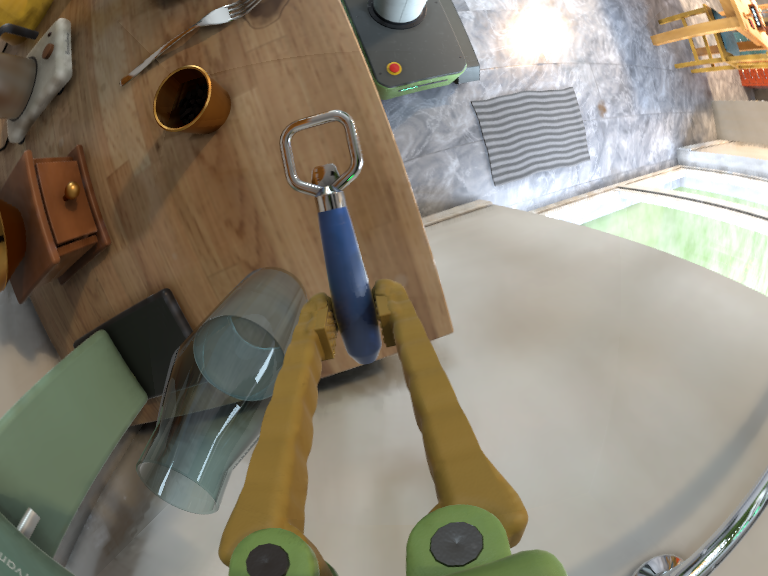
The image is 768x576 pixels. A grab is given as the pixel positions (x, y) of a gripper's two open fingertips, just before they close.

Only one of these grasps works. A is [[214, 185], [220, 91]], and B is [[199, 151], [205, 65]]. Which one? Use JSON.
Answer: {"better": "B", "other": "finger_hits_object"}

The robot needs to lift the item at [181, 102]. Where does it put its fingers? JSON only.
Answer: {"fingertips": [[186, 145], [225, 71]]}

